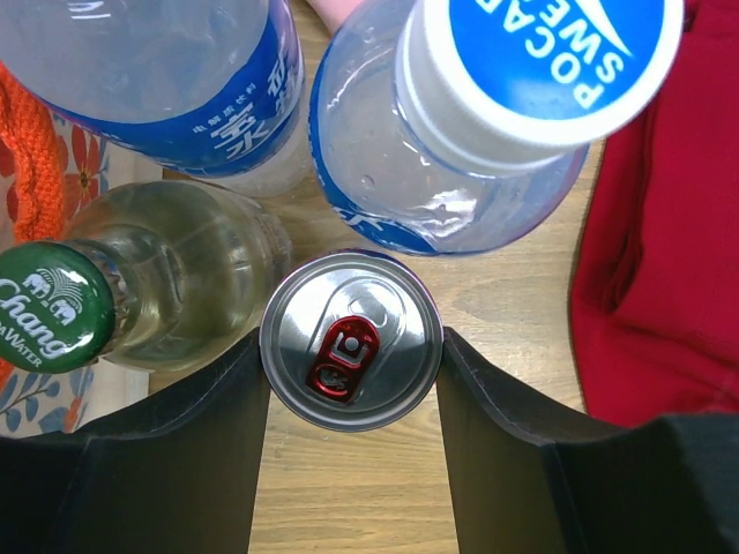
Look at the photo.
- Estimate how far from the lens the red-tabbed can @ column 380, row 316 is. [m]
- About 0.126 m
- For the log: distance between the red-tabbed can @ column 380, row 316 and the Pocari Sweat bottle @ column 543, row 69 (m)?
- About 0.085 m
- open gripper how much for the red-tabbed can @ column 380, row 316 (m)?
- About 0.051 m
